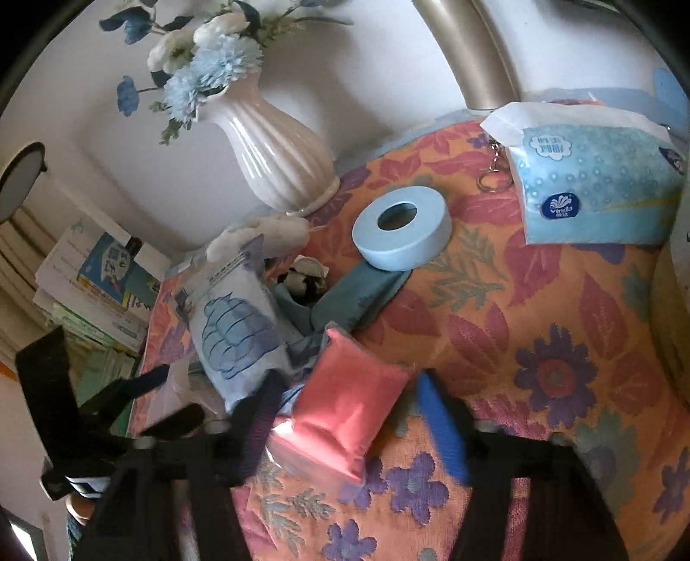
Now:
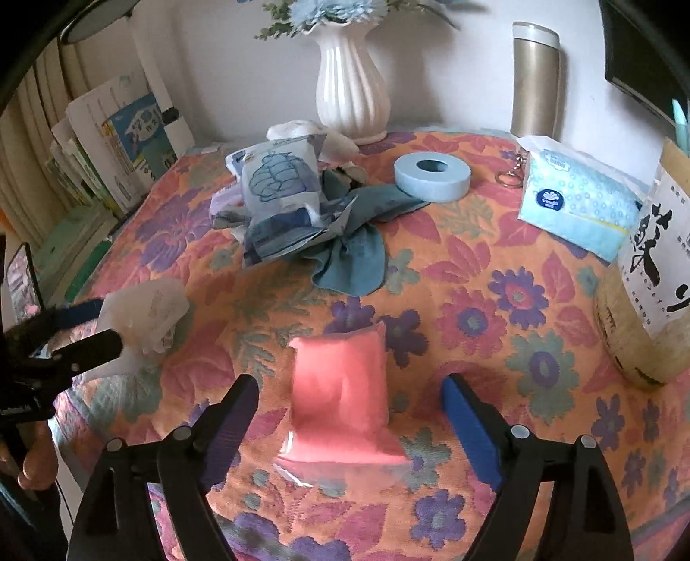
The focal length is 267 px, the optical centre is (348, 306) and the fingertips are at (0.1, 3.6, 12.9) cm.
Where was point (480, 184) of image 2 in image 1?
[463, 205]
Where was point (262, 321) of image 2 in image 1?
[277, 489]
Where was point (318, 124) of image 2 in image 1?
[252, 221]
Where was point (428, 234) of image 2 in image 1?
[422, 326]
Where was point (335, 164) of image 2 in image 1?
[287, 261]
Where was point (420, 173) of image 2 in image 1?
[386, 240]
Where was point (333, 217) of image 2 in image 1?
[307, 370]
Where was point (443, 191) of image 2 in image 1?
[423, 249]
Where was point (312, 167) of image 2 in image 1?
[262, 307]
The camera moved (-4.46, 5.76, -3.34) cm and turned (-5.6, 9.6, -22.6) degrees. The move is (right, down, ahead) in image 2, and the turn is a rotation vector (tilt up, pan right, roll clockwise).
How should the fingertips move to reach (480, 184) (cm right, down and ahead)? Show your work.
Same point in image 1: (463, 205)
Lens distortion: too large to triangulate
Estimated depth ≈ 20.6 cm
Right of the camera ≈ 12.2 cm
Down from the camera ≈ -11.4 cm
Offset = (right, down, depth) - fingertips = (12.2, -11.4, 20.6) - (0.1, 3.6, 12.9) = (12.1, -15.0, 7.7) cm
Would the fingertips close on that exact spot? no
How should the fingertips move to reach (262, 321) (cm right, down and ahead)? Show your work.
Same point in image 1: (277, 489)
Lens distortion: too large to triangulate
Estimated depth ≈ 15.6 cm
Right of the camera ≈ -5.2 cm
Down from the camera ≈ 0.9 cm
Offset = (right, down, depth) - fingertips = (-5.2, 0.9, 15.6) - (0.1, 3.6, 12.9) = (-5.3, -2.7, 2.7) cm
Would the fingertips close on that exact spot? no
